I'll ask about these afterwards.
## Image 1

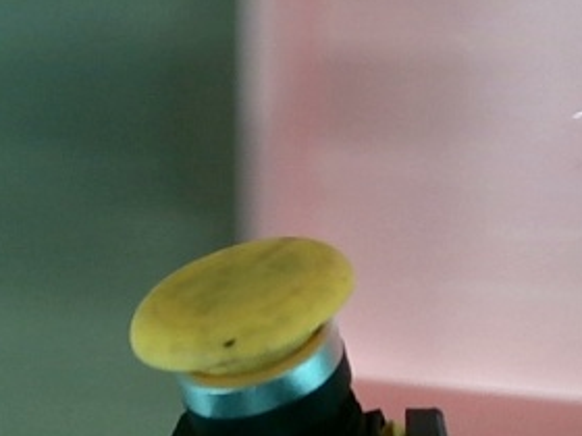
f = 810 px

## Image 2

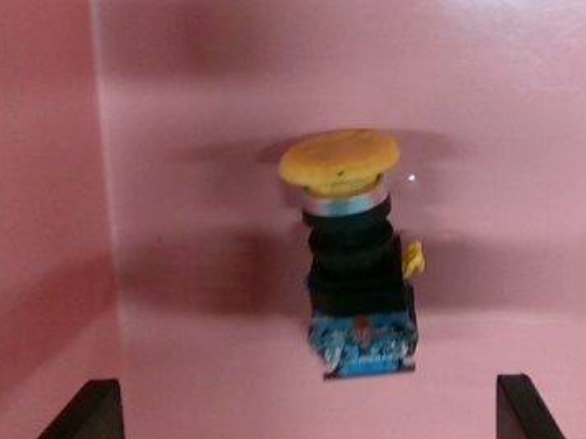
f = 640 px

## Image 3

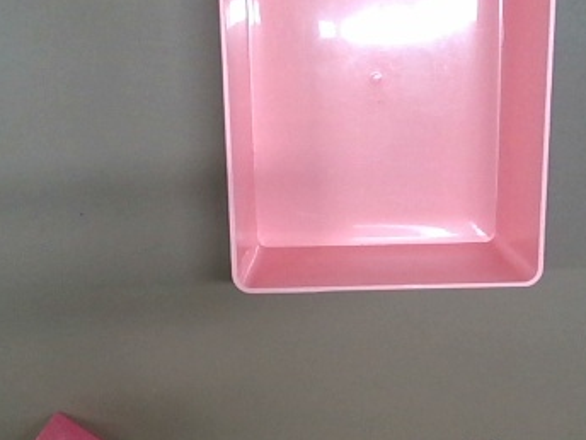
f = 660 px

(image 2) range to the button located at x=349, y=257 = 20.7 centimeters.
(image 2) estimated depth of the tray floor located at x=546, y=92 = 20.6 centimeters.
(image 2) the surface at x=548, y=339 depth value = 24.0 centimeters.
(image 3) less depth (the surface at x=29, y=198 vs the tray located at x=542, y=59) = The tray located at x=542, y=59.
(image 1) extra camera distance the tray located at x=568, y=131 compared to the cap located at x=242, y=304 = 18.7 centimeters.
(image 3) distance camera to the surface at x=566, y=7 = 55.2 centimeters.
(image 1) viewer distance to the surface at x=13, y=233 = 39.4 centimeters.
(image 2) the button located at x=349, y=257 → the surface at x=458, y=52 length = 7.7 centimeters.
